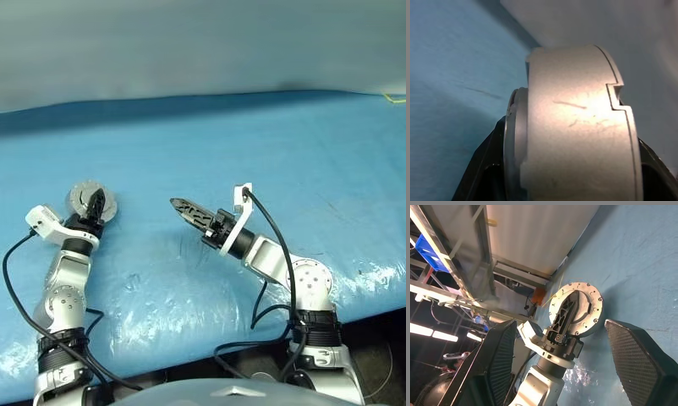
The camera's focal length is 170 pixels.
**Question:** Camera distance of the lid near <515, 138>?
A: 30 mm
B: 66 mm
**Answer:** B

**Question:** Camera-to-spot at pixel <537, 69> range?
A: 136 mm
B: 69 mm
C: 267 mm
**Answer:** B

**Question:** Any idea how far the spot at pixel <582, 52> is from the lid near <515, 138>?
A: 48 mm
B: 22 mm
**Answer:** A

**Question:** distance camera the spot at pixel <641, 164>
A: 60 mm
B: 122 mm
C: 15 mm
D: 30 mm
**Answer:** A

